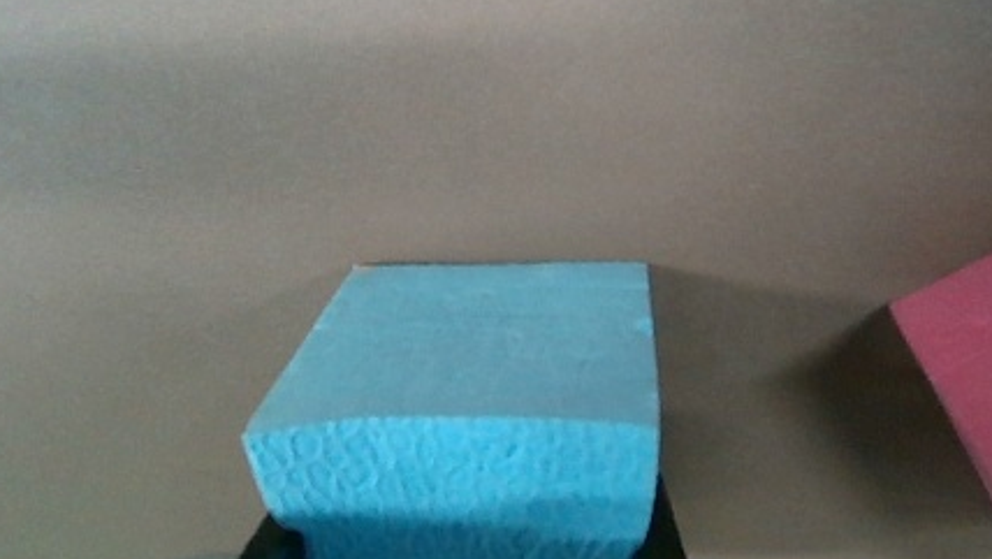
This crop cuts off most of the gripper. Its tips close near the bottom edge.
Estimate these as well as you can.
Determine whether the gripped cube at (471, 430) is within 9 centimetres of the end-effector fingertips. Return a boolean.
true
